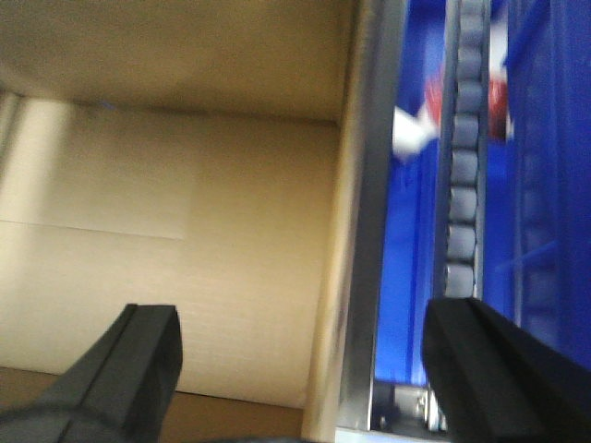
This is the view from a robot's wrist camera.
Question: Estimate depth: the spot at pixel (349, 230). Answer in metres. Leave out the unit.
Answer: 0.201

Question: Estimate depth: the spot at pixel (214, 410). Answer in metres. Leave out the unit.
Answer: 0.326

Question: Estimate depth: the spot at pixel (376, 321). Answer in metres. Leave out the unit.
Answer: 0.343

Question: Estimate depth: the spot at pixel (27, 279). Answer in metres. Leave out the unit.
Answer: 0.387

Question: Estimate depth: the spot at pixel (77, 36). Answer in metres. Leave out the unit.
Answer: 0.329

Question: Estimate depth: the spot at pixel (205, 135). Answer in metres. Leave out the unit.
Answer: 0.418

